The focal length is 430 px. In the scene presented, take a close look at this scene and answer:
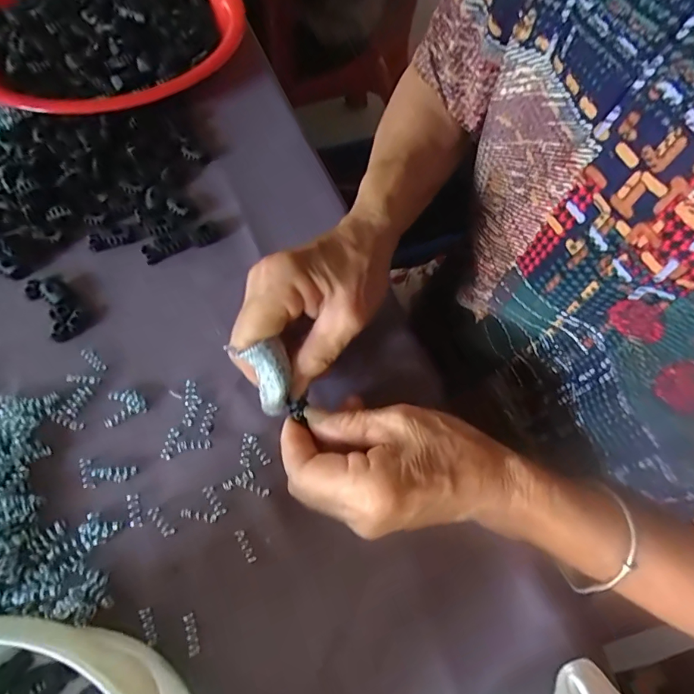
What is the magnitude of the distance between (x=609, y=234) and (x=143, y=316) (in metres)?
0.283

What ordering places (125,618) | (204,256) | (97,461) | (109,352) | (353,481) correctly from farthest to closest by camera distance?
(204,256) → (109,352) → (97,461) → (125,618) → (353,481)

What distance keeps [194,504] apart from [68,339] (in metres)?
0.144

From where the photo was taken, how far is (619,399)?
0.218 meters

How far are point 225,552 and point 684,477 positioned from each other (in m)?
0.231

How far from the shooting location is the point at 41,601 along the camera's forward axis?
0.224 metres

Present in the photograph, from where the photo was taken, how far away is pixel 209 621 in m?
0.224

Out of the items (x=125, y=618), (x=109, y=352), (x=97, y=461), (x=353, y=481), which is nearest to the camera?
(x=353, y=481)

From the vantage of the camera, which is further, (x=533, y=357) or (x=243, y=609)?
(x=533, y=357)

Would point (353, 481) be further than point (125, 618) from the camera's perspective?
No

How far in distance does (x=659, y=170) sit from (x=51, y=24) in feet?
1.650

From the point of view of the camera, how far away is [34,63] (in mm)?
378

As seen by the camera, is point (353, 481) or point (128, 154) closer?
point (353, 481)

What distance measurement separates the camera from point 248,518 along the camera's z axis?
24.8cm

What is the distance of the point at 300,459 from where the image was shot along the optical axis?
8.81 inches

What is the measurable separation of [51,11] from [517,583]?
1.932 ft

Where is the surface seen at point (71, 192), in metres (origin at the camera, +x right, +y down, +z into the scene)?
(-0.207, -0.116, 0.332)

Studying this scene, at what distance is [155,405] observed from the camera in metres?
0.278

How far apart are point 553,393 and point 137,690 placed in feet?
0.832

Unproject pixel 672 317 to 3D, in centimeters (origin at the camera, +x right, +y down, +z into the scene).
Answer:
(14.3, -1.3, 18.7)

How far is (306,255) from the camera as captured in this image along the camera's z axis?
229 millimetres

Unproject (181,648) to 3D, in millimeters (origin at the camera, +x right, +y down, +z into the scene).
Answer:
(-83, 152, 218)

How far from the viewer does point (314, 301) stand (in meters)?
0.233
